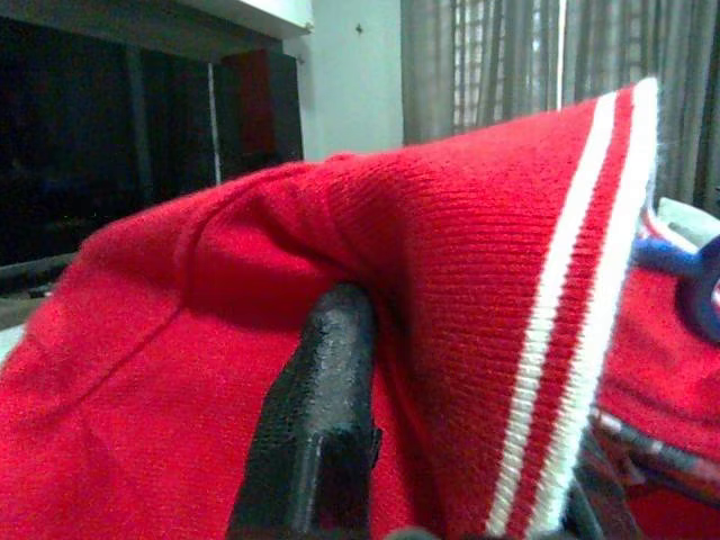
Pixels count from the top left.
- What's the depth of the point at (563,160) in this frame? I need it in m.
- ~0.067 meters
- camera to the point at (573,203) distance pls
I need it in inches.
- ~2.5 inches
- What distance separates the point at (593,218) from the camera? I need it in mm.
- ~63 millimeters
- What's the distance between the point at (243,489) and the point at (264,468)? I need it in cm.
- ~0.5 centimeters
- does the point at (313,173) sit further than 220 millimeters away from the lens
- No
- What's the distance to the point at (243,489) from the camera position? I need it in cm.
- ~6.2 centimeters
